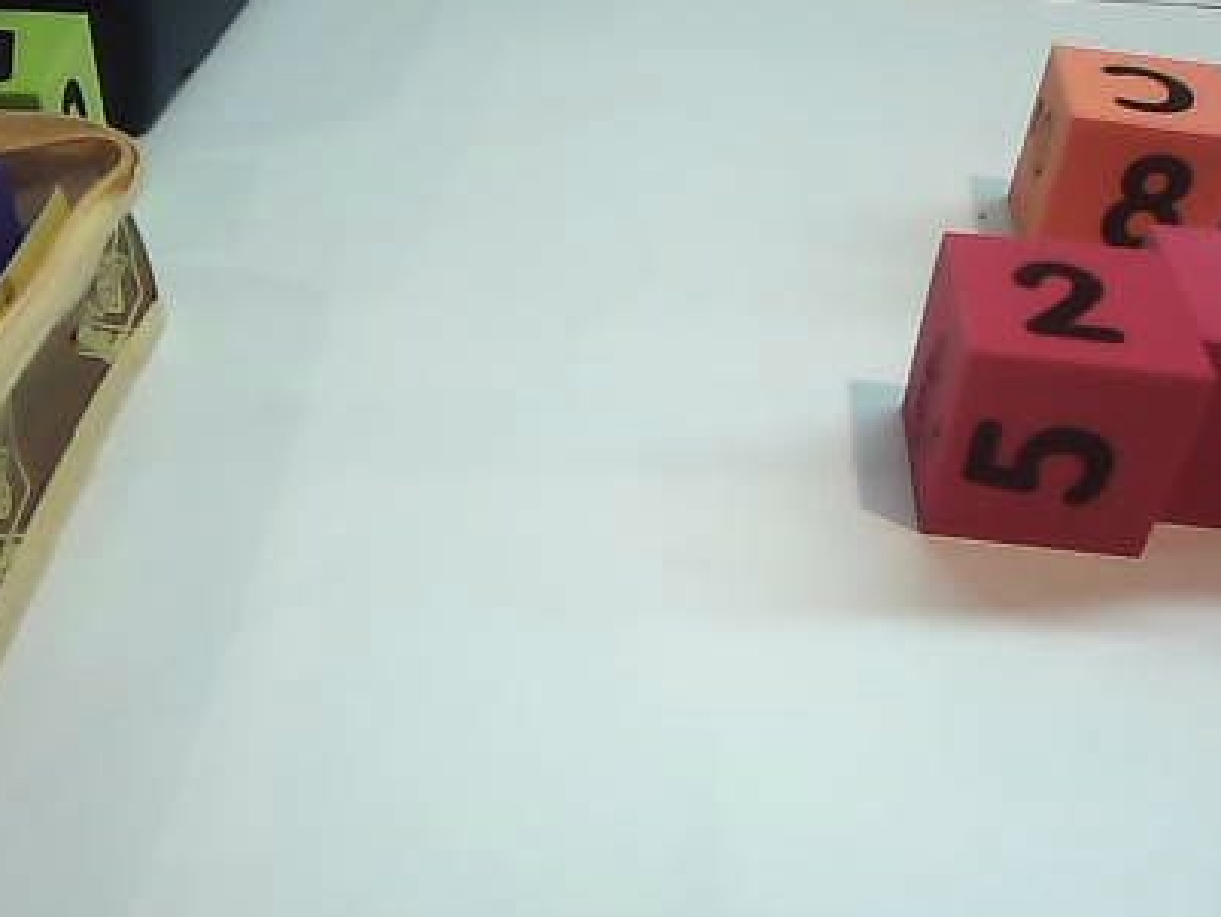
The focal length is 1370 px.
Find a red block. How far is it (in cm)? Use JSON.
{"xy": [1061, 374], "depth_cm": 28.4}
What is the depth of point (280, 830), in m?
0.239
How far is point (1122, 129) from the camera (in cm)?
37.8
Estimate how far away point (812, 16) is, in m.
0.558
